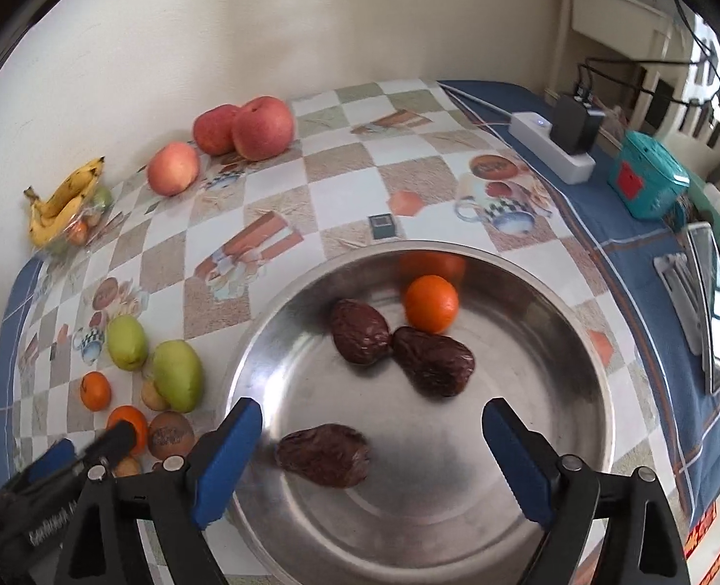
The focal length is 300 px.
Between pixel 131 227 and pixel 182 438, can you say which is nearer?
pixel 182 438

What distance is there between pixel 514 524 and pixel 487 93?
1.798 feet

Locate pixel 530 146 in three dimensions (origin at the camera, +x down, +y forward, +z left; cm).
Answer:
(-18.4, 29.3, -20.4)

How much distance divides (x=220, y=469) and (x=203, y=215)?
276 millimetres

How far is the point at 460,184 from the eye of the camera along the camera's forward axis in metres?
0.255

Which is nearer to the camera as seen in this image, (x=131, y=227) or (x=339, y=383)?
(x=339, y=383)

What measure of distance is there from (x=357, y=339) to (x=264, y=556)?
137mm

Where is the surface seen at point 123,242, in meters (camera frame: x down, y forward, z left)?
(-0.072, 0.292, 0.301)

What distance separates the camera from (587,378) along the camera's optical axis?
139mm

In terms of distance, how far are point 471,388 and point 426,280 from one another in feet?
0.244

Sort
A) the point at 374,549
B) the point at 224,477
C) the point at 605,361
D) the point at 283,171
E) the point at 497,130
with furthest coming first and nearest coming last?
the point at 497,130 → the point at 283,171 → the point at 605,361 → the point at 374,549 → the point at 224,477

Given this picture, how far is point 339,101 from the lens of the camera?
0.375 metres

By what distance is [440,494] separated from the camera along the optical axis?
143 millimetres

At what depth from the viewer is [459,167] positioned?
0.264m

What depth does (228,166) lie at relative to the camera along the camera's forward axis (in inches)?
13.23

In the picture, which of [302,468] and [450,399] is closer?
[302,468]

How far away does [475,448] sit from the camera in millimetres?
154

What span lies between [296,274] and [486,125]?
310 millimetres

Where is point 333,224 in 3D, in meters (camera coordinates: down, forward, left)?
(-0.057, 0.248, 0.022)

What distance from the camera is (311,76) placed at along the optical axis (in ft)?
1.250

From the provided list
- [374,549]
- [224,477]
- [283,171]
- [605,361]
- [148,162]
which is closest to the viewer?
[224,477]

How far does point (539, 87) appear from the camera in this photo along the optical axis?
413 mm

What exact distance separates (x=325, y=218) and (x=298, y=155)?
121 mm
